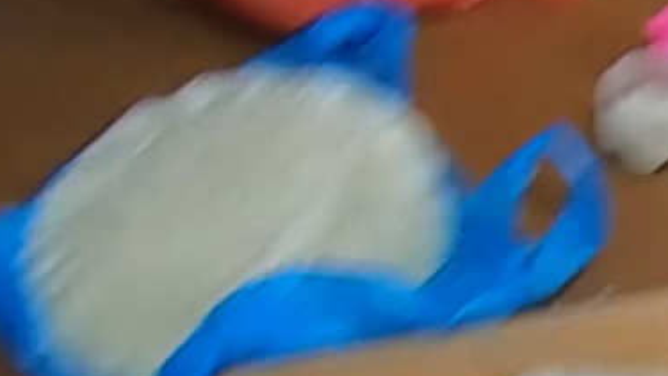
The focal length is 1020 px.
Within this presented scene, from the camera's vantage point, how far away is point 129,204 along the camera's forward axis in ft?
1.893

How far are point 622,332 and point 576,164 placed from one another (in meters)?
0.083

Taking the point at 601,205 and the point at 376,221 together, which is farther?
the point at 376,221

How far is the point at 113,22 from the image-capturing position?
75.3cm

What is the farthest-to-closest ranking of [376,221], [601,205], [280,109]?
[280,109] → [376,221] → [601,205]

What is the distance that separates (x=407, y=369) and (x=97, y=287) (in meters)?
0.171

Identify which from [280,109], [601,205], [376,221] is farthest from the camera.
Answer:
[280,109]

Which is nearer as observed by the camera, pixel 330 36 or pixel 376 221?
pixel 376 221

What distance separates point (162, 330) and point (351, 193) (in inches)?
4.65

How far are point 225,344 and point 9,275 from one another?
0.164 metres

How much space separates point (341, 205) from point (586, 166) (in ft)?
0.455

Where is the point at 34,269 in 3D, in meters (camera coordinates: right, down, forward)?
(-0.153, 0.041, 0.565)

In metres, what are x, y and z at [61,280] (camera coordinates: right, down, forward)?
(-0.135, 0.045, 0.548)

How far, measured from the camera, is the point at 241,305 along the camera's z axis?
0.461 metres

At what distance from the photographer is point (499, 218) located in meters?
0.477

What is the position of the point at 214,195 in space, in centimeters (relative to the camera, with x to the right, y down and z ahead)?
(-6.4, 0.3, 57.3)

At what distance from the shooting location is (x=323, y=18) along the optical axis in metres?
0.633

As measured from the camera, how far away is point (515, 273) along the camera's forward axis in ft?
1.496

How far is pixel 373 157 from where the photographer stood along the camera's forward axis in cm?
57.1

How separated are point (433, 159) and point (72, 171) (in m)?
0.202

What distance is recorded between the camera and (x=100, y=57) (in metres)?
0.734

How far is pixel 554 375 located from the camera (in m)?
0.439
